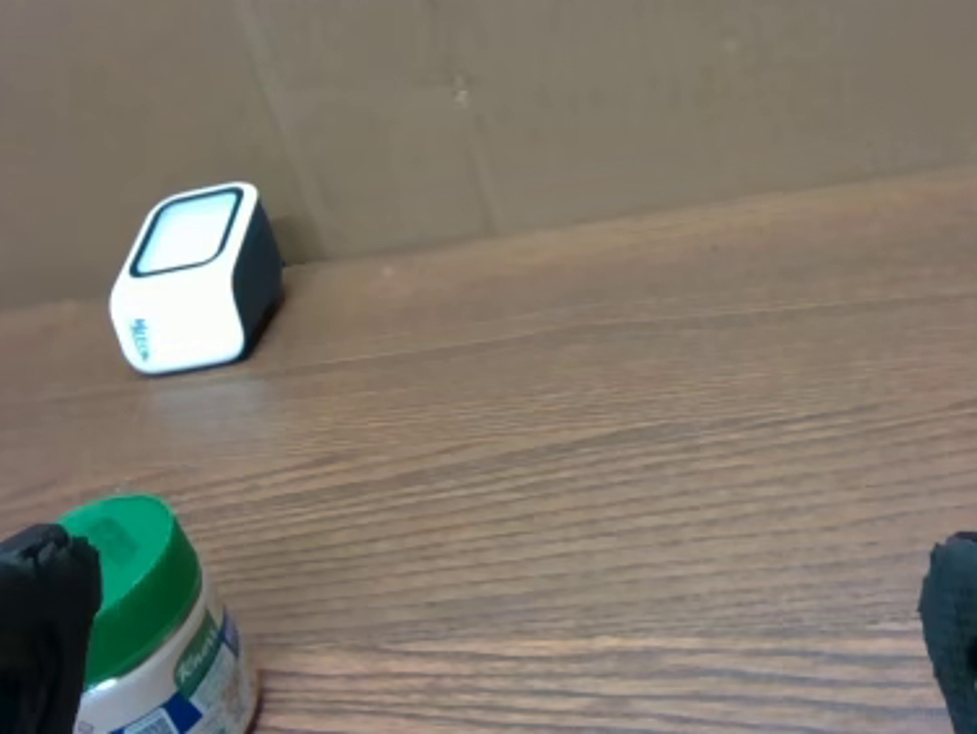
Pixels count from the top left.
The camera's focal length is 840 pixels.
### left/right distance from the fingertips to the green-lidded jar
11.4 centimetres to the left.

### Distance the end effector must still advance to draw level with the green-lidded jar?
Approximately 11.5 centimetres.

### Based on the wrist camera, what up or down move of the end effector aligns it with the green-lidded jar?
15.4 centimetres down.

